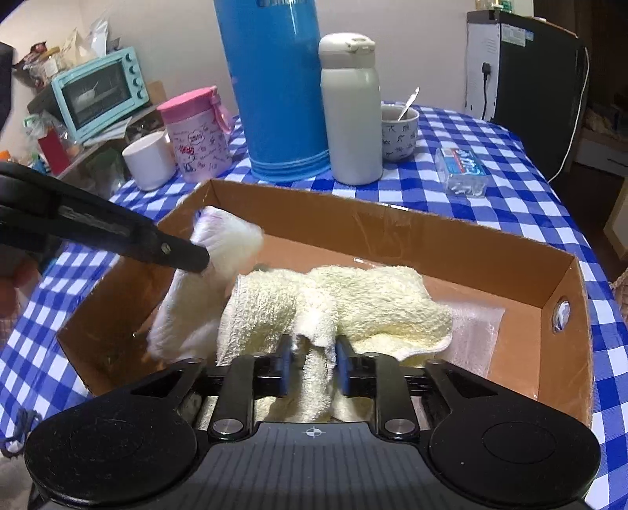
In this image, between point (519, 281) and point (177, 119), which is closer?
point (519, 281)

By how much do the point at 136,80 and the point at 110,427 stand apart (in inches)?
54.39

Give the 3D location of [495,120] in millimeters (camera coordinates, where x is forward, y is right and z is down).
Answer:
(603, 492, -408)

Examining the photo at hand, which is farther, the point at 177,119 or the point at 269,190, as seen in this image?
the point at 177,119

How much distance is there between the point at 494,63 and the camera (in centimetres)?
51.1

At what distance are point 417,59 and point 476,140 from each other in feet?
1.970

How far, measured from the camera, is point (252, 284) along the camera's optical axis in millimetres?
143

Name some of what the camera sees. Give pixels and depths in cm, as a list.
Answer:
- cardboard box (463, 243): 20.0 cm
- cream terry towel (353, 302): 14.5 cm

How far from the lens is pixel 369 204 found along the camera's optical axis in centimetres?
21.7

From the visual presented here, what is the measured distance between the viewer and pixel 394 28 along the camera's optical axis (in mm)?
704

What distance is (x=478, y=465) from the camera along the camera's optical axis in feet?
0.132

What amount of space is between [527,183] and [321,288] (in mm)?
382

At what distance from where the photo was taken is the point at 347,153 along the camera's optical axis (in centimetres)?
33.2

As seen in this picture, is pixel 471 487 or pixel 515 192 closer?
pixel 471 487

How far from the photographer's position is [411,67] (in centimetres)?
79.7

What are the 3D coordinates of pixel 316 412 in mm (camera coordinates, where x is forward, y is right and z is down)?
(122, 2, 63)

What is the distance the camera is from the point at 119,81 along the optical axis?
816 mm

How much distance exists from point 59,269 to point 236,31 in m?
0.427
